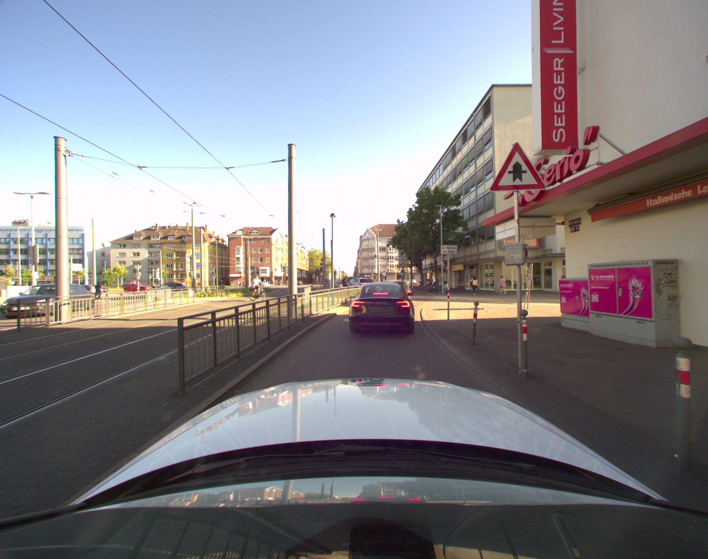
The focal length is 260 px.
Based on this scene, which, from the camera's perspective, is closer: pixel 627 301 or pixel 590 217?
pixel 627 301

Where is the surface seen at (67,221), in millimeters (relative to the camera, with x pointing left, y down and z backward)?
(10353, -1976, -9419)

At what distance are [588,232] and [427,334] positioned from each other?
5114 millimetres

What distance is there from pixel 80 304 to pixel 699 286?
1685 cm

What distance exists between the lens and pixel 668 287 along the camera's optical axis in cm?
527

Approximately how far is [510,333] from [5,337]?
1341 cm

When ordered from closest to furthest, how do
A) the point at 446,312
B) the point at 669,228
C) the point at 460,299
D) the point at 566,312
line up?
the point at 669,228 → the point at 566,312 → the point at 446,312 → the point at 460,299

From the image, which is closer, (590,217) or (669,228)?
(669,228)

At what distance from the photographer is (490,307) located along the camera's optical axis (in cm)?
1346

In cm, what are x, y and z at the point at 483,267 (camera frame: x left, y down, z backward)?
(-1356, -111, -2887)

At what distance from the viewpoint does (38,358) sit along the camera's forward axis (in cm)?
503

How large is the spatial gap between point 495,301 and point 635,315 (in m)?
12.2

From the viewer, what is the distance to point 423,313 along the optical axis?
11.4 metres

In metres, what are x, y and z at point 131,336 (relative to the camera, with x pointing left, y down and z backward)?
(5.92, 1.50, -6.90)

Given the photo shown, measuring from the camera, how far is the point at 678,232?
519 cm

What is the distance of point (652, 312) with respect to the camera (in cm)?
524

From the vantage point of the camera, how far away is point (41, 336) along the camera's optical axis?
23.8 ft

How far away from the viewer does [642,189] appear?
5.80 m

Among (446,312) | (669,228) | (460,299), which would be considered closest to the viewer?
(669,228)

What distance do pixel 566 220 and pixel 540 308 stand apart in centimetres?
639

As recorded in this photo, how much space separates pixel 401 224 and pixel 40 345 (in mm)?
41883

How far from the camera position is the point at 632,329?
5591 mm

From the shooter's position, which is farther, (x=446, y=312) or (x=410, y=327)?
(x=446, y=312)
